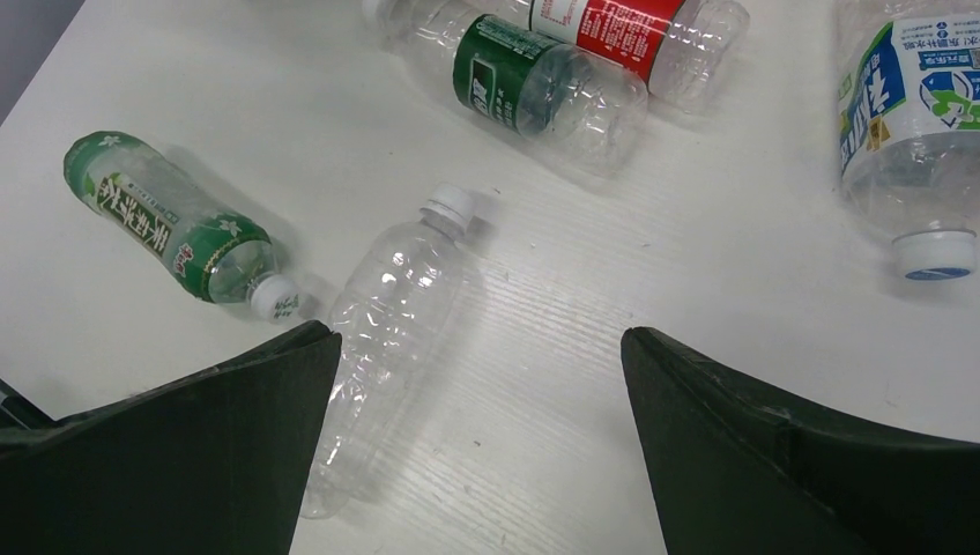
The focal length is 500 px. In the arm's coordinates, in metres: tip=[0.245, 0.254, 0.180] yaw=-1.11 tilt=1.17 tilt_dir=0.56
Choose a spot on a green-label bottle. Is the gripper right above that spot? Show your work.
Green-label bottle: pixel (209, 243)
Going straight down, the gripper lands at: (545, 379)
Gap right in the picture ≈ -0.207 m
Gap up in the picture ≈ 0.084 m
Picture right, in the arm's axes = (cos(yaw), sin(yaw)) = (cos(-1.11), sin(-1.11)) = (0.445, -0.896)
Picture up, in the arm's axes = (-sin(yaw), cos(yaw)) = (0.896, 0.445)
Move = gap right × picture right + gap up × picture up = -0.207 × (0.445, -0.896) + 0.084 × (0.896, 0.445) = (-0.017, 0.223) m
New position = tip + move = (0.245, 0.254) + (-0.017, 0.223) = (0.228, 0.477) m
Length of the move = √((-0.017)² + 0.223²) = 0.224 m
Lined up (within 0.02 m)? 0.224 ≥ 0.02, so no
